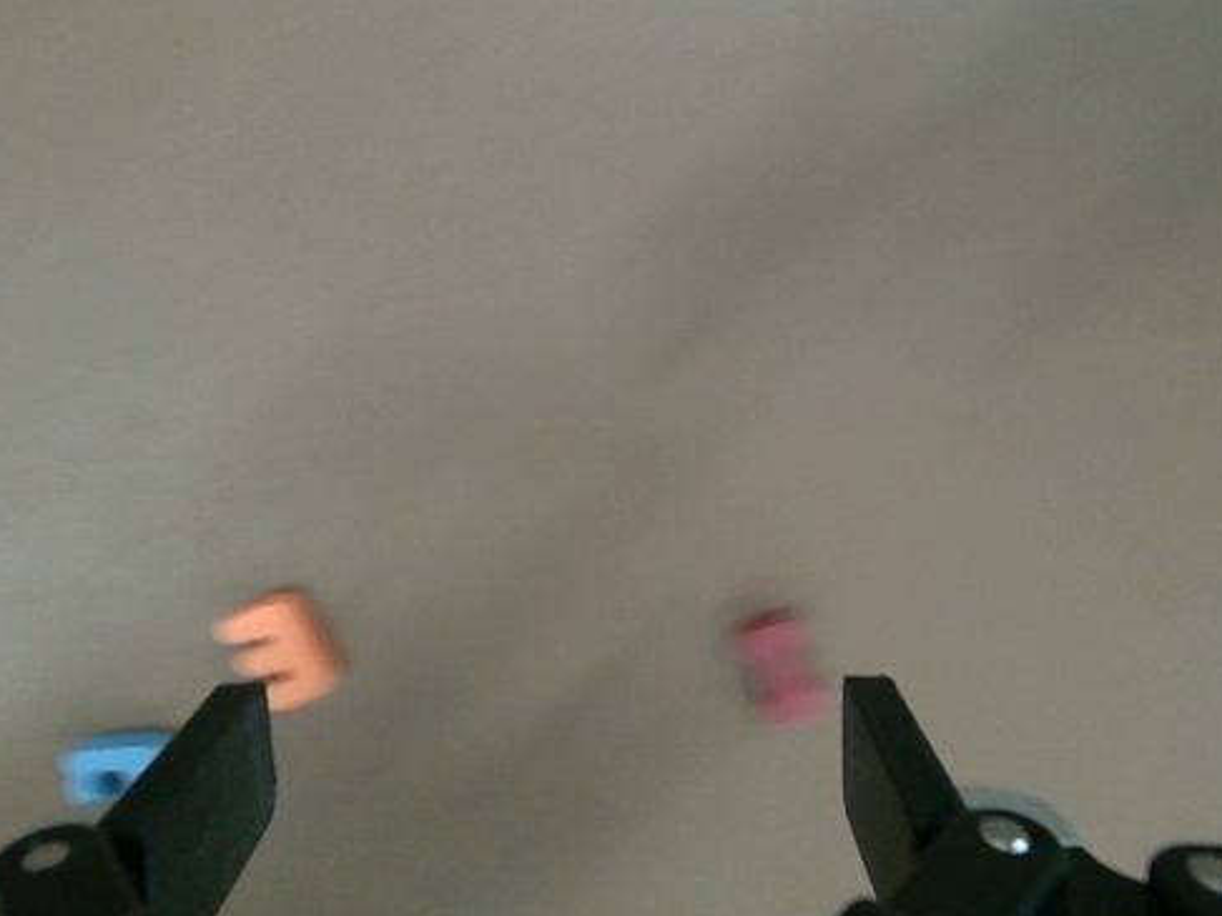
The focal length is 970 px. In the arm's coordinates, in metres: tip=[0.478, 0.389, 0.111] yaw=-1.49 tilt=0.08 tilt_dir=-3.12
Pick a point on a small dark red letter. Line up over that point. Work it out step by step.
Small dark red letter: at (779, 663)
Where the gripper would land: (579, 477)
Offset right in the image ≈ 0.058 m
Offset up in the image ≈ -0.056 m
Image right, in the arm's axes = (cos(yaw), sin(yaw)) = (cos(-1.49), sin(-1.49)) = (0.081, -0.997)
Image up, in the arm's axes = (-sin(yaw), cos(yaw)) = (0.997, 0.081)
Move = offset right · image right + offset up · image up = 0.058 · (0.081, -0.997) + (-0.056) · (0.997, 0.081) = (-0.051, -0.062) m
New position = tip + move = (0.478, 0.389) + (-0.051, -0.062) = (0.427, 0.327) m
Distance to move = √((-0.051)² + (-0.062)²) = 0.080 m
Lined up already (within 0.02 m)? 0.080 ≥ 0.02, so no
